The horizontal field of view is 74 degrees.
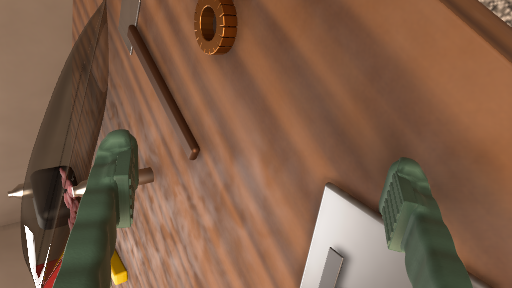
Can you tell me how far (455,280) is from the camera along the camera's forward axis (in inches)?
4.02

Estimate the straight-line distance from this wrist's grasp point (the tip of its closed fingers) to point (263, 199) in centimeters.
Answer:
12.5

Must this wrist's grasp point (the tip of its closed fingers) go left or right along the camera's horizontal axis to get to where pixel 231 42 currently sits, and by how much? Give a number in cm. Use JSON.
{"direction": "left", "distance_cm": 2.5}

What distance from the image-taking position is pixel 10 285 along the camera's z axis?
7.857 feet

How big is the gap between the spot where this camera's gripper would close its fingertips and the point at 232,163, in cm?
15.4

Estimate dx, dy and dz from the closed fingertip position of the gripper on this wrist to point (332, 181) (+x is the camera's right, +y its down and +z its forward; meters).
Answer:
(0.048, 0.011, 0.053)

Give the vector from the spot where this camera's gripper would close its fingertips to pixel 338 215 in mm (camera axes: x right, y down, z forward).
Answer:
(50, 33, 45)

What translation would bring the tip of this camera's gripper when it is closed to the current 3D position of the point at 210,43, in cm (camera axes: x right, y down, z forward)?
(-4.3, -10.2, 12.1)

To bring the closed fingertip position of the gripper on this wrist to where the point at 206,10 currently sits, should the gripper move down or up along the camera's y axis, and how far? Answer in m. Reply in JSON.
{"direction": "up", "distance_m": 0.132}

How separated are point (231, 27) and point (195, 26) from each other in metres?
0.049

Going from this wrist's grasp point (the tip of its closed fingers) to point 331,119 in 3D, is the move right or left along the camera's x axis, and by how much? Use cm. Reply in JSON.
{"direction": "right", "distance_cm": 4.5}

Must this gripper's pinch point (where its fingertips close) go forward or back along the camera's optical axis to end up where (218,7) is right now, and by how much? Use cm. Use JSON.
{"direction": "forward", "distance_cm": 10.2}

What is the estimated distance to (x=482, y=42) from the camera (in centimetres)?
14.7

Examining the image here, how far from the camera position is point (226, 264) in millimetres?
373

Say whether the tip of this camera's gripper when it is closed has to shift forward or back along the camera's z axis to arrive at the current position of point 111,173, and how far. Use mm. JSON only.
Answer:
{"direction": "back", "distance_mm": 43}

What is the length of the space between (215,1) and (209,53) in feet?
0.143

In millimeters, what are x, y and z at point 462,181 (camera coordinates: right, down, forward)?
(99, 18, 163)

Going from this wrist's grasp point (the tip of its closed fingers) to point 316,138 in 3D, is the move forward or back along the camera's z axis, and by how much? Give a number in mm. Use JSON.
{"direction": "forward", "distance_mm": 58}

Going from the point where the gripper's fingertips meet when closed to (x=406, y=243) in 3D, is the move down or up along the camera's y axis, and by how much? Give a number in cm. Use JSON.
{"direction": "down", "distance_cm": 2.7}

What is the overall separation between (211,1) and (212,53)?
42 mm
